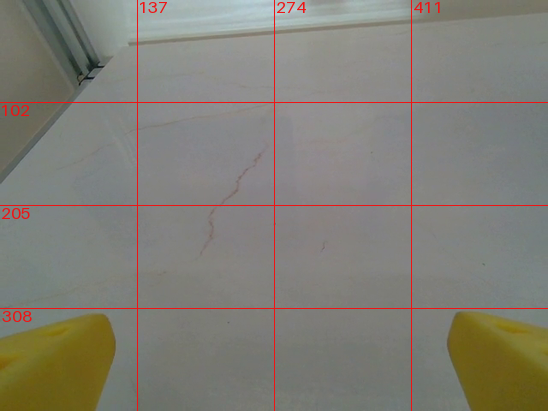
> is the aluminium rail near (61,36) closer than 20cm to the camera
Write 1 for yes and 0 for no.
0
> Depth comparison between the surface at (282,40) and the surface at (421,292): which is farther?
surface at (282,40)
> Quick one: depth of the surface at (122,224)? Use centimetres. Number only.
21.9
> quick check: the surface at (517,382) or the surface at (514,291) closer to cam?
surface at (517,382)
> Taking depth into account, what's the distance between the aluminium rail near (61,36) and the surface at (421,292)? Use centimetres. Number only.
47.5
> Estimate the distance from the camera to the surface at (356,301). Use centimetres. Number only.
16.7
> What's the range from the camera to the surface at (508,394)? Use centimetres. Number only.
7.1
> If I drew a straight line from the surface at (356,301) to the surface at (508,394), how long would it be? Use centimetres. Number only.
9.7
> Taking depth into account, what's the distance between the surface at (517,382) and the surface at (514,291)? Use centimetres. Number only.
11.4
